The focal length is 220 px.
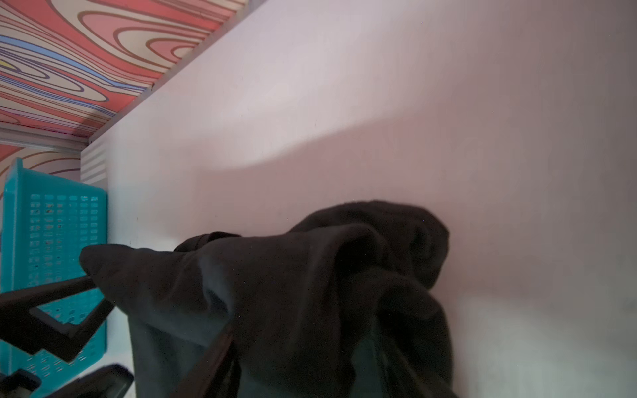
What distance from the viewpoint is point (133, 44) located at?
0.920 feet

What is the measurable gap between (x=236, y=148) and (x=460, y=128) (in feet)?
0.570

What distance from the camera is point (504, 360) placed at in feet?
0.326

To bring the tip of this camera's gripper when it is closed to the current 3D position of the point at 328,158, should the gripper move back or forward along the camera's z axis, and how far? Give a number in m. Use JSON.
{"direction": "forward", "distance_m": 0.059}

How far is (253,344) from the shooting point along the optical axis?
0.257 ft

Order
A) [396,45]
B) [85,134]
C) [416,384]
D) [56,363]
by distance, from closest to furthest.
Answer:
[416,384] < [396,45] < [56,363] < [85,134]

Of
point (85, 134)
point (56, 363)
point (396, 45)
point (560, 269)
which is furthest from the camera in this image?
point (85, 134)

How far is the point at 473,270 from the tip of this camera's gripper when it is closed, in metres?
0.084

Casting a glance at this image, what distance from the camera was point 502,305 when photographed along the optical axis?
0.329 feet

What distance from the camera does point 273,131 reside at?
0.183 meters

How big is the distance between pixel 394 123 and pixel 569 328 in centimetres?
11.1

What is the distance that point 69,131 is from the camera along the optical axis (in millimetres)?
517

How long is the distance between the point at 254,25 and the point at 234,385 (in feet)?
0.793

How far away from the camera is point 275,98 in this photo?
18.2 cm

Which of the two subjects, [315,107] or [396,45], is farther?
[315,107]

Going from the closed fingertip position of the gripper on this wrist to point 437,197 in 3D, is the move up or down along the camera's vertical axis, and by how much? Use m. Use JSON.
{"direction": "up", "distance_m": 0.051}

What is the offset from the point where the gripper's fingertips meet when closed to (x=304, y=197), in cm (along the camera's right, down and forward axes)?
(-0.1, -5.1, 6.9)

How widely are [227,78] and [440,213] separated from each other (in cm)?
21.7

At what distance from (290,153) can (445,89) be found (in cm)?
10.4

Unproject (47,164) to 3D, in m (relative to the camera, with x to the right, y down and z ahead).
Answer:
(-0.604, -0.075, 0.519)

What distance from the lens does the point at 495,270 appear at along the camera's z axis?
4.01 inches

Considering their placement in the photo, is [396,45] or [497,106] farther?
[396,45]

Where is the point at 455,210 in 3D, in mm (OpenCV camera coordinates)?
(74, 6, 111)

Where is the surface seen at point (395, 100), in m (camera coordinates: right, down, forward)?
(0.051, -0.053, 0.129)

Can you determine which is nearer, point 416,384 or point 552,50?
point 416,384

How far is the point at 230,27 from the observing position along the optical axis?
0.789 ft

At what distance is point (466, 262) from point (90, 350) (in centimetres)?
55.6
